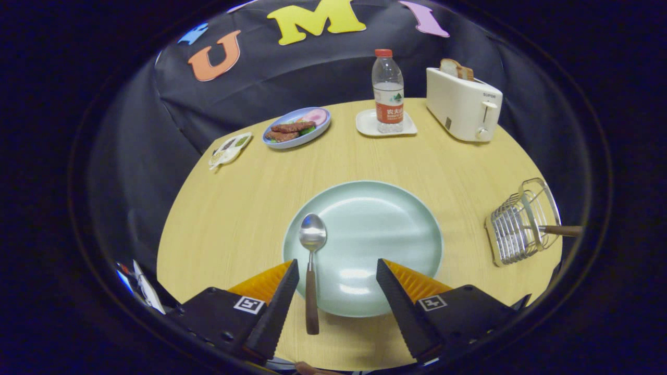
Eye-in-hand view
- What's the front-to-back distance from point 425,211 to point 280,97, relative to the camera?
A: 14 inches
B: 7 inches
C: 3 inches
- A
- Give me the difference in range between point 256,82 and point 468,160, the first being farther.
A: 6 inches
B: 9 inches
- B
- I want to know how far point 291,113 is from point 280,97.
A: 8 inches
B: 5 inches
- A
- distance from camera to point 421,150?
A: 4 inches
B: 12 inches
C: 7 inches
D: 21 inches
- B
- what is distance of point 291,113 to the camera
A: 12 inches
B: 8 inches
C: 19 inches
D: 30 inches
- C
